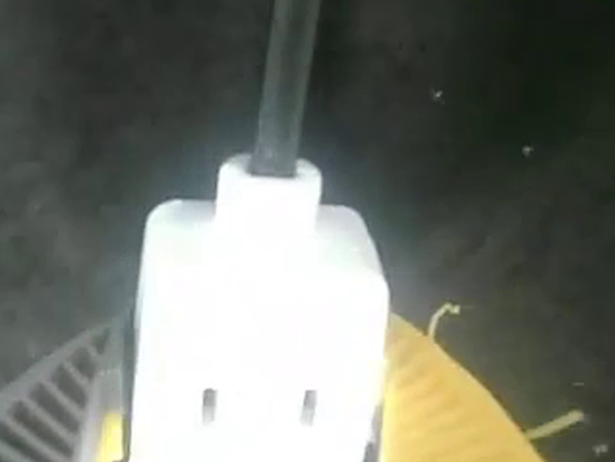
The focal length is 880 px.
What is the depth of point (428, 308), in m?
0.148
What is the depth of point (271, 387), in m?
0.114
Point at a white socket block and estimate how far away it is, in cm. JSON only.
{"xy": [263, 302], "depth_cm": 10.9}
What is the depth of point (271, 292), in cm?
11.0
